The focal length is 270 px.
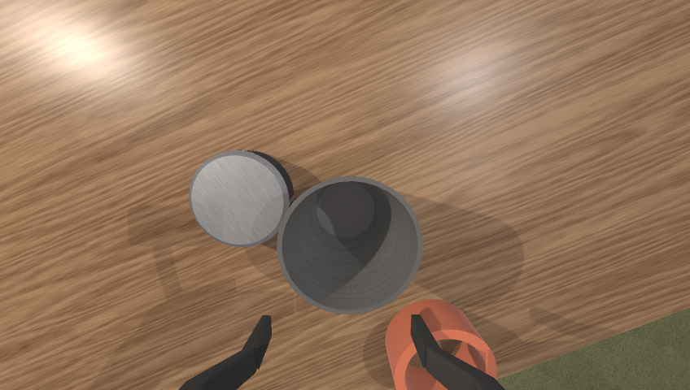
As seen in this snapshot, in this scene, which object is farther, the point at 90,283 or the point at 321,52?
the point at 90,283

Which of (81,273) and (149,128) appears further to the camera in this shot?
(81,273)

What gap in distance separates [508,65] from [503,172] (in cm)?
9.9

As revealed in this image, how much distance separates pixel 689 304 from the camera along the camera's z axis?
295 millimetres

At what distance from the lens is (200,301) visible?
11.01 inches

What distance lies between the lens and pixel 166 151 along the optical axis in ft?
0.824

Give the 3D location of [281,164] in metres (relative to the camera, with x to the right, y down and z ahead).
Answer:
(-0.061, -0.029, 0.256)

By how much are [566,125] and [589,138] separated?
2.7 cm

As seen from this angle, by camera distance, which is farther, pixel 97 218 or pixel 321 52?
pixel 97 218

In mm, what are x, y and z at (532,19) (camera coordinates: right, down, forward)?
(167, -156, 239)

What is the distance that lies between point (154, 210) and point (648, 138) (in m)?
0.486

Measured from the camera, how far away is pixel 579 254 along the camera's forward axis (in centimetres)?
28.1

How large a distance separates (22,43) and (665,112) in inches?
23.15

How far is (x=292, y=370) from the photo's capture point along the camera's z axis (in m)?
0.297

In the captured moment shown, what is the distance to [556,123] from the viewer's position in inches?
10.07

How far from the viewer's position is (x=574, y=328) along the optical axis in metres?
0.297

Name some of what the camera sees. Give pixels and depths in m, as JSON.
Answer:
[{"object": "cup", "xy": [349, 244], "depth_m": 0.252}, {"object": "can", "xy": [241, 197], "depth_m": 0.225}]

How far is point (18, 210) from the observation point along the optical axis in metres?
0.258
